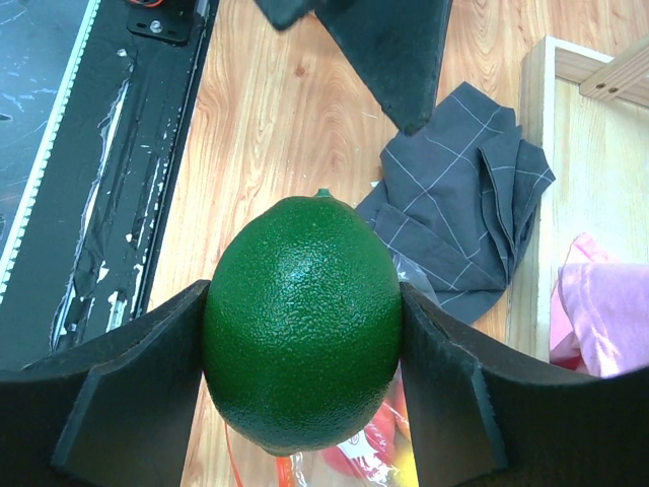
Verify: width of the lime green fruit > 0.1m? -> no
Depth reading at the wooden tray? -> 0.577m
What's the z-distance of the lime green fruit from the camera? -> 0.106m
